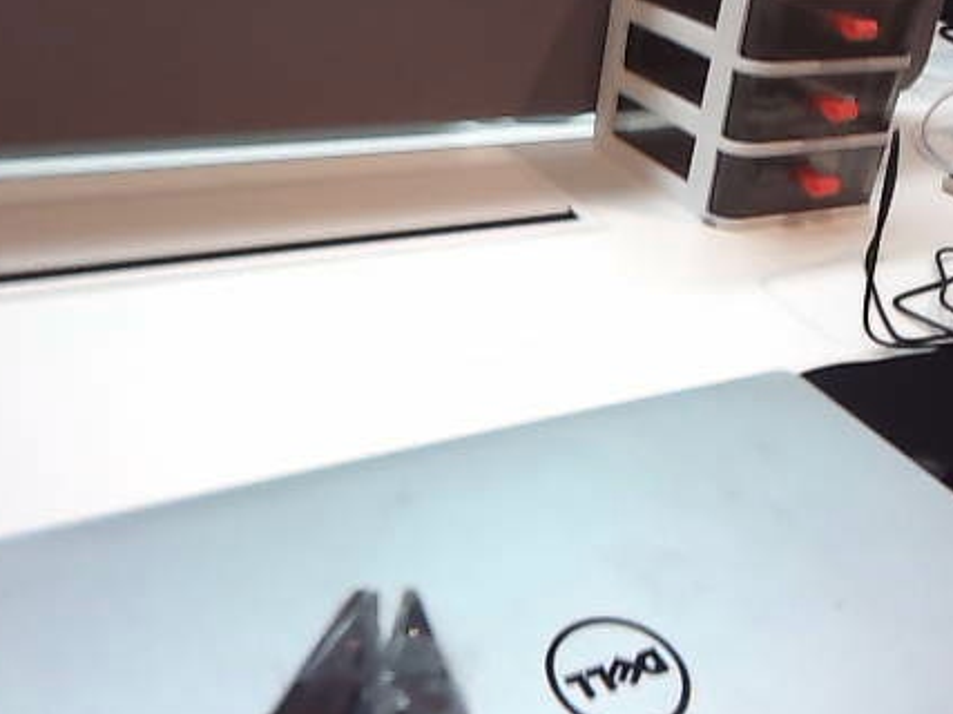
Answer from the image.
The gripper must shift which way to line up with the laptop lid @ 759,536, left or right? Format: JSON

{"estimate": "right"}

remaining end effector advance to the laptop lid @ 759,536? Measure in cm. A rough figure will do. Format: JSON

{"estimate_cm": 18}

